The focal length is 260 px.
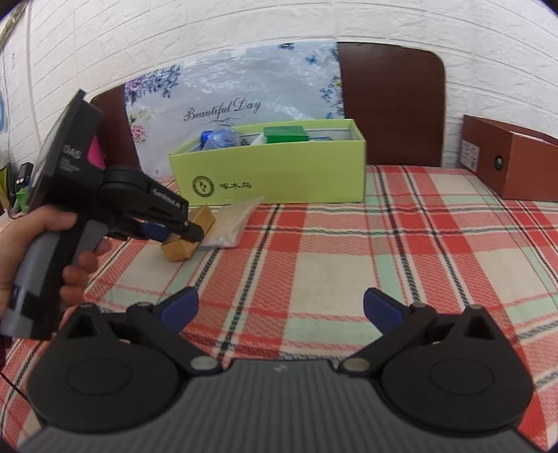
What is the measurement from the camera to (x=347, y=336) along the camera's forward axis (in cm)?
18.2

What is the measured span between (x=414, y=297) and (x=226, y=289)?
0.573 ft

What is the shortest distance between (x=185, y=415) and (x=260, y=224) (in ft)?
0.963

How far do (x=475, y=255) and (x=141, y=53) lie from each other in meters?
0.741

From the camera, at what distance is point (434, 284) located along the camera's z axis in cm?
21.0

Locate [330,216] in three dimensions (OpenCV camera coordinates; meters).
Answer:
(0.066, -0.011, 0.332)

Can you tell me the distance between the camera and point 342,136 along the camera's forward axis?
1.454 feet

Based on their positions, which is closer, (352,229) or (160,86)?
(352,229)

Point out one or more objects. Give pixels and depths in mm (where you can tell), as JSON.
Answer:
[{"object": "brown box", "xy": [509, 163]}, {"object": "green box", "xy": [279, 174], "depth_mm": 344}, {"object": "gold box", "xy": [181, 244], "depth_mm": 269}]

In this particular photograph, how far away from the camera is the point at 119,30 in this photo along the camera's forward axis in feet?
1.361

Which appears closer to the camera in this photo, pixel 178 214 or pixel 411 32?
pixel 178 214

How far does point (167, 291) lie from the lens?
0.785ft

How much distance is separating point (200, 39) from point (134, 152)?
320 millimetres

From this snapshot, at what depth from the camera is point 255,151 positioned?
331 millimetres

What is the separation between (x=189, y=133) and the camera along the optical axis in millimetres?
518

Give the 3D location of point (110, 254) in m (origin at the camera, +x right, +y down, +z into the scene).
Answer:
(-0.236, 0.041, 0.306)

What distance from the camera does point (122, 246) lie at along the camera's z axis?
0.320 metres

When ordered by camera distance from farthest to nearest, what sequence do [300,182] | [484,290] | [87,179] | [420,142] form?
[420,142] > [300,182] > [484,290] > [87,179]
